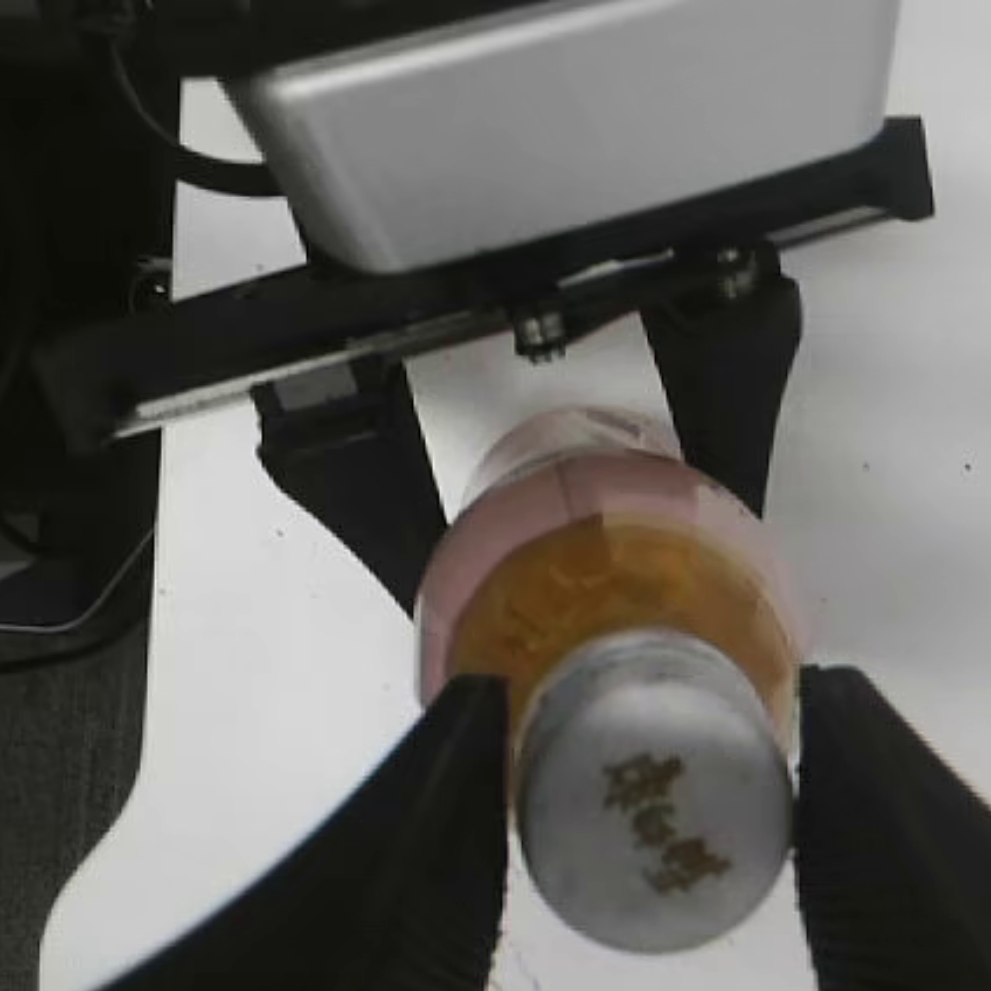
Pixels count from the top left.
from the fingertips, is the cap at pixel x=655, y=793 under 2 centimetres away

yes

